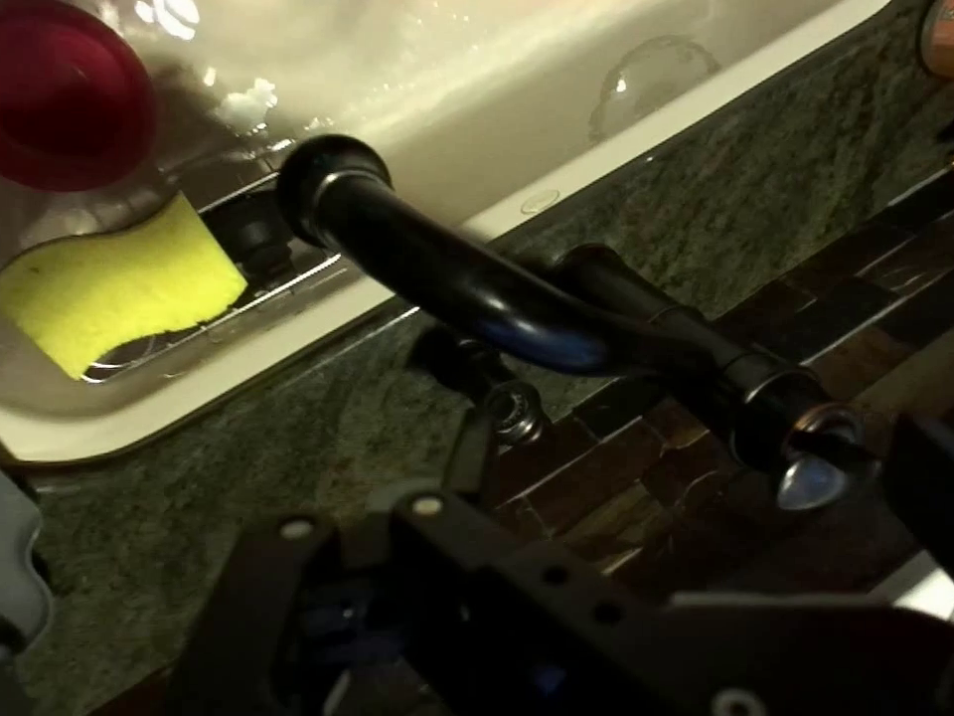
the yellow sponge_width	6.4 cm
